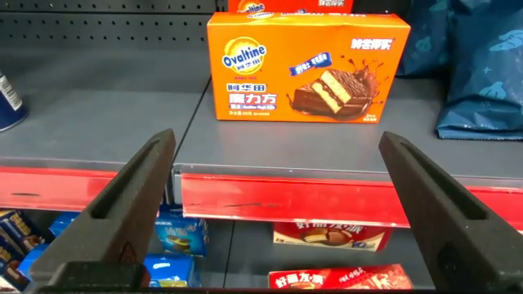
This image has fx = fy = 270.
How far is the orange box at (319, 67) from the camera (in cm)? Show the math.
Real size ≈ 18.2 cm
Edges: (211, 65), (395, 69)
Apparent size = √((395 - 211)² + (69 - 65)²) = 184 px
Distance = focal length · real size / apparent size = 270 · 18.2 / 184 = 26.7 cm
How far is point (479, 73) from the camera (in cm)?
27.0
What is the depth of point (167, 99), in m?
0.333
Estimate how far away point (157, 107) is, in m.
0.320
